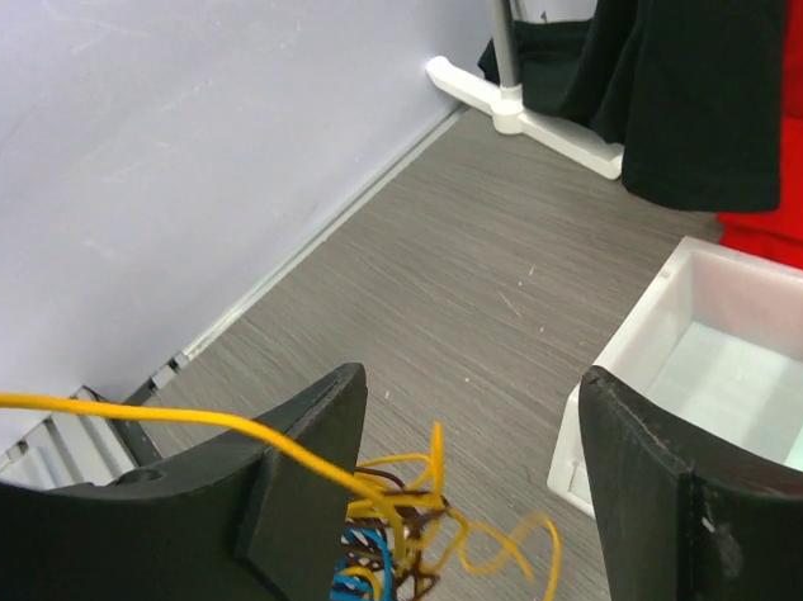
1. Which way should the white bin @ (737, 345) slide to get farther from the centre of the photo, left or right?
right
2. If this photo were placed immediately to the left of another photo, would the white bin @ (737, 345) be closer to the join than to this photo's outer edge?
yes
